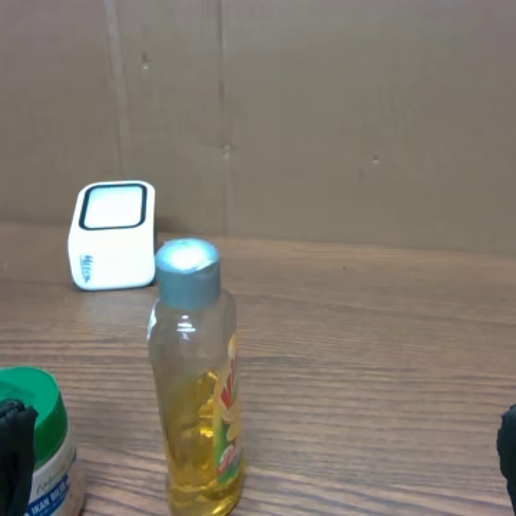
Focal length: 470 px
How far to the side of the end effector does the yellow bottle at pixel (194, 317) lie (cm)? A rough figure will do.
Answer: It's 4 centimeters to the left.
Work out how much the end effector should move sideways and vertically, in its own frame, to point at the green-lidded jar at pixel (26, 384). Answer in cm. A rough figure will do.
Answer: Move 14 centimeters to the left and 10 centimeters down.
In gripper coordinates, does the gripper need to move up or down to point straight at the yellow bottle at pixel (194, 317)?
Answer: For pointing at the yellow bottle at pixel (194, 317), the required vertical shift in the gripper frame is down.
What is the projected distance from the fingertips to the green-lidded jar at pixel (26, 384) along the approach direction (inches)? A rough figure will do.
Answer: Around 5 inches forward.
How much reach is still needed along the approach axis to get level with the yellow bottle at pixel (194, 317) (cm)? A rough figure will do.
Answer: Around 12 centimeters forward.
